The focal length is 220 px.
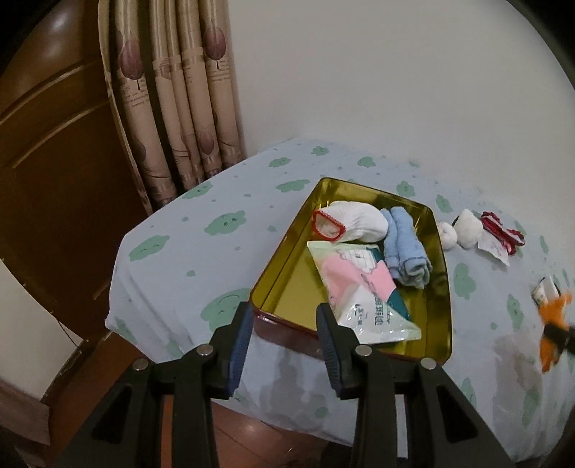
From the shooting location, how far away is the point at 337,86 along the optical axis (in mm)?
467

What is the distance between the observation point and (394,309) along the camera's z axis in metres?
0.18

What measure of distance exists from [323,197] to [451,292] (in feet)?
0.74

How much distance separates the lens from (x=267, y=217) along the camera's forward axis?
1.061ft

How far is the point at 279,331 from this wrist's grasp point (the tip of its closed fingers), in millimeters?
42

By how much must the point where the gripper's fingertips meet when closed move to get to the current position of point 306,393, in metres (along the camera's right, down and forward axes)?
(0.018, 0.085, 0.024)

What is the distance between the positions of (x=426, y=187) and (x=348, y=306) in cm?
39.6

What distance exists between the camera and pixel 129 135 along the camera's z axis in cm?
45.5

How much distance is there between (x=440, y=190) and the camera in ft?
1.31

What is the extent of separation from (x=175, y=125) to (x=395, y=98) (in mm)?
622

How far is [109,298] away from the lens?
0.30m

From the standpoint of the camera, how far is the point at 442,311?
16.5cm

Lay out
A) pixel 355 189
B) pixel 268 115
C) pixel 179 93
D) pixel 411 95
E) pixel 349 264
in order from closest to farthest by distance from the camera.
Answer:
pixel 349 264, pixel 355 189, pixel 411 95, pixel 179 93, pixel 268 115

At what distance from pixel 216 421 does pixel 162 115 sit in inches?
38.69

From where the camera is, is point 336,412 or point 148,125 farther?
point 148,125

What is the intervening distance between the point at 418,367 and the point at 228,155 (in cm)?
83.9

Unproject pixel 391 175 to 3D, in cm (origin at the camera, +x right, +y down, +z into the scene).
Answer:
(24.4, -16.6, 44.0)

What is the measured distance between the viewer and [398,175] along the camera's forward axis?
0.44 m

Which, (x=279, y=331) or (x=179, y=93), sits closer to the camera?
(x=279, y=331)

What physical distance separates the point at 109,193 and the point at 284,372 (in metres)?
0.77

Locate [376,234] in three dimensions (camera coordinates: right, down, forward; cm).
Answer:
(11.4, -1.7, 25.5)

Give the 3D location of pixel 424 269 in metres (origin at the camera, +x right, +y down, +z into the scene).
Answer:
(0.153, 0.023, 0.207)

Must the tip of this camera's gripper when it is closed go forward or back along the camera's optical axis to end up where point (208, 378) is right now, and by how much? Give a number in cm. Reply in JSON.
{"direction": "back", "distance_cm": 6.6}

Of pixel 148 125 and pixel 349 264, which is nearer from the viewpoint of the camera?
pixel 349 264

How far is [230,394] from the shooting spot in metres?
0.06

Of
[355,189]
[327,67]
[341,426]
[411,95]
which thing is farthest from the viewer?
[327,67]

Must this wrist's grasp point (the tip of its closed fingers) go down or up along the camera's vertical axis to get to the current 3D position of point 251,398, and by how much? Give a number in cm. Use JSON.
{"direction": "down", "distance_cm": 9.9}
